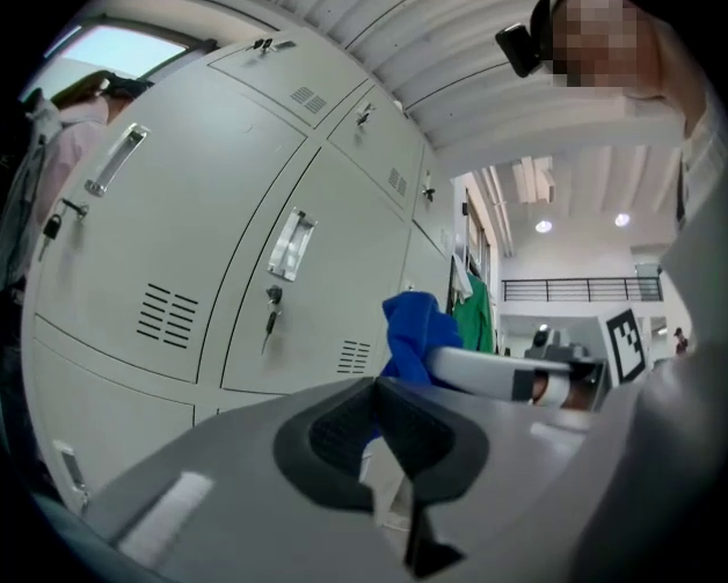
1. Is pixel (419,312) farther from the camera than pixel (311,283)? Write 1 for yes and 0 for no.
0
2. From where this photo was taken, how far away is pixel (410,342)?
10.5 centimeters
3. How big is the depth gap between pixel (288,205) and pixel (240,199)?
4.5 centimeters
